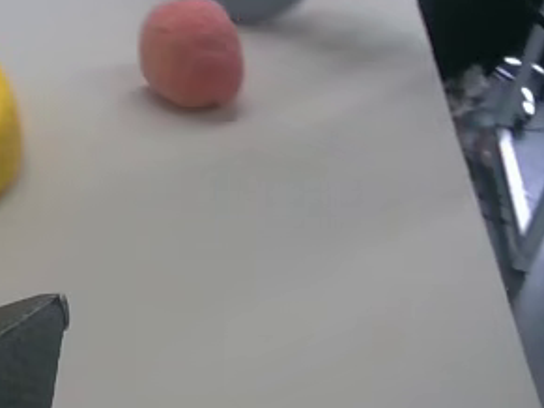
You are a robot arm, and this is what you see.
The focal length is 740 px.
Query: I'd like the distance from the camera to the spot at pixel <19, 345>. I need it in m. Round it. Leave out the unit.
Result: 0.08
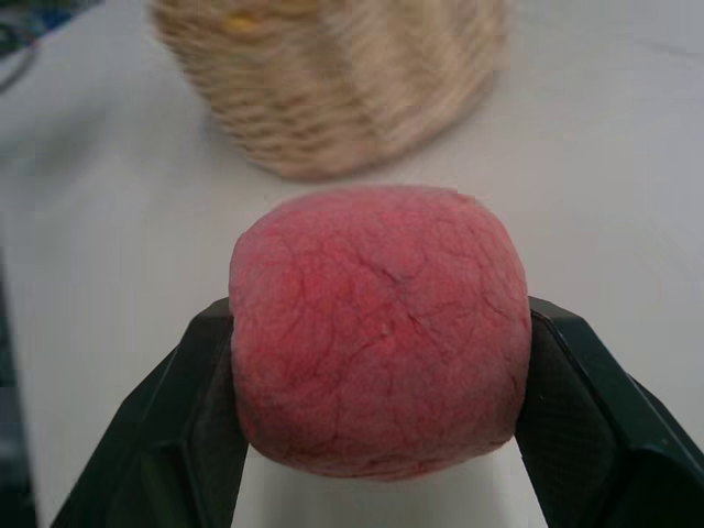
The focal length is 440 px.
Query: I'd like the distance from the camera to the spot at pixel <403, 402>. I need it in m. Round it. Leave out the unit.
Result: 0.07
